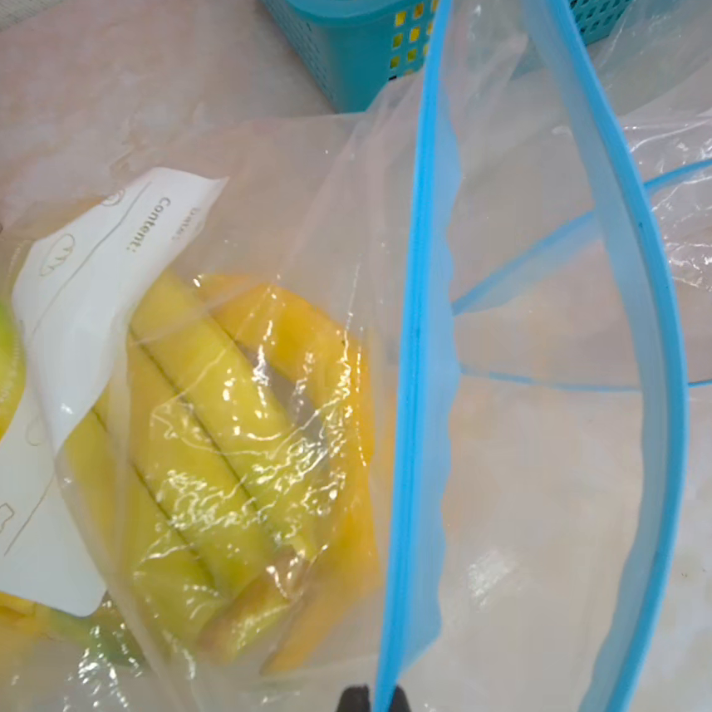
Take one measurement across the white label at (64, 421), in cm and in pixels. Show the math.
Actual size ≈ 14.3 cm
Endpoints: (13, 595), (136, 181)
Size in the image = √((136 - 13)² + (595 - 181)²) = 432 px
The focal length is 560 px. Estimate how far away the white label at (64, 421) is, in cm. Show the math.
Distance = focal length · actual size / size in the image = 560 · 14.3 / 432 = 18.5 cm
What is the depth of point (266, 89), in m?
0.394
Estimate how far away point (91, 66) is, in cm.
41.2
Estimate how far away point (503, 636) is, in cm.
24.5
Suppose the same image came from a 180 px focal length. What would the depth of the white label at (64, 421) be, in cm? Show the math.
Distance = focal length · actual size / size in the image = 180 · 14.3 / 432 = 6.0 cm
